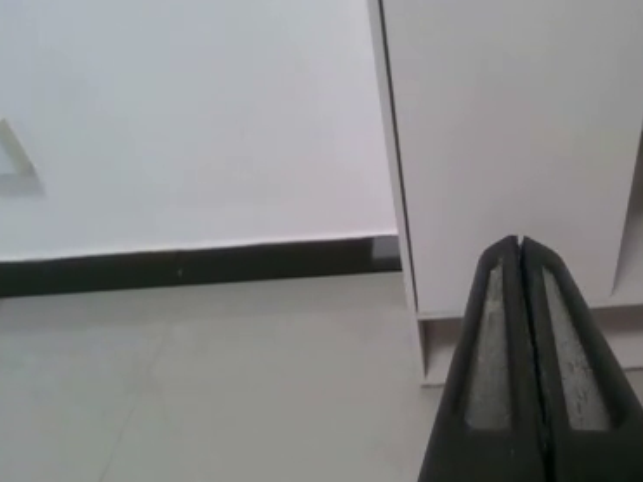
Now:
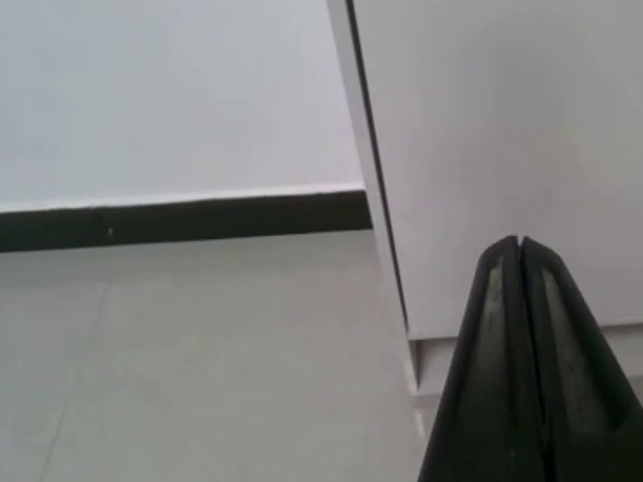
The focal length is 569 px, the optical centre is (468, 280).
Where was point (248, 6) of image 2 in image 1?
[305, 92]
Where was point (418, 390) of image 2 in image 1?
[426, 379]
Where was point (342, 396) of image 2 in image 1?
[363, 388]
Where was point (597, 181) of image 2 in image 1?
[545, 176]
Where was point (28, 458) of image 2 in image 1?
[107, 438]
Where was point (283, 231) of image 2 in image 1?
[317, 270]
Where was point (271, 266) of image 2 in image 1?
[306, 296]
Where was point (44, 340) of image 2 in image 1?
[122, 353]
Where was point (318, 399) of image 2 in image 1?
[343, 391]
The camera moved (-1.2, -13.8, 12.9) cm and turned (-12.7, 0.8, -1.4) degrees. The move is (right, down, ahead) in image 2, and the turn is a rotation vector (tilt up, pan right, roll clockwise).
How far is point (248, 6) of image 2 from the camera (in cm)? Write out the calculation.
Same point in image 1: (305, 92)
Lens distortion: small
With the camera's turn undone = (305, 92) rotated by (12.7, -0.8, 1.4) degrees = (285, -68)
Shift in y = -68 - 6 = -74 px
Pixels from centre = -68 - 280 = -348 px
Depth = (focal length × move down - pixels from centre × move ahead) / shift = (569 × (-13.8) - (-348) × 12.9) / (-74) = (-7852.2 - (-4489.2)) / (-74) = -3363 / (-74) = 45.4 cm
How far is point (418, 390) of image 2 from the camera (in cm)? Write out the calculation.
Same point in image 1: (426, 379)
Lens distortion: small
With the camera's turn undone = (426, 379) rotated by (12.7, -0.8, 1.4) degrees = (418, 251)
Shift in y = 251 - 390 = -139 px
Pixels from centre = 251 - 280 = -29 px
Depth = (focal length × move down - pixels from centre × move ahead) / shift = (569 × (-13.8) - (-29) × 12.9) / (-139) = (-7852.2 - (-374.1)) / (-139) = -7478.1 / (-139) = 53.8 cm
